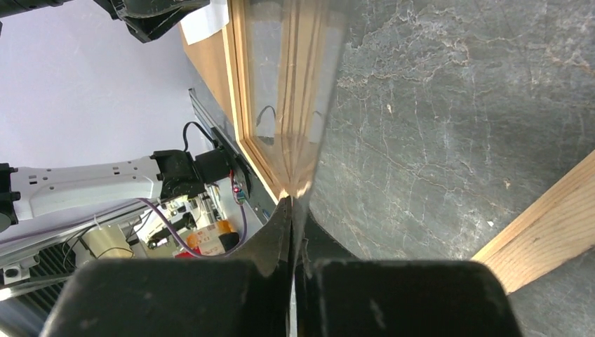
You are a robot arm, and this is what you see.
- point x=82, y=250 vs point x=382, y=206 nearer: Point x=382, y=206
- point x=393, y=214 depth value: 0.21 m
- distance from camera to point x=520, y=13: 0.10 m
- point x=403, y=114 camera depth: 0.17 m
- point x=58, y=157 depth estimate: 0.74 m
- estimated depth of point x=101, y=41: 0.67 m
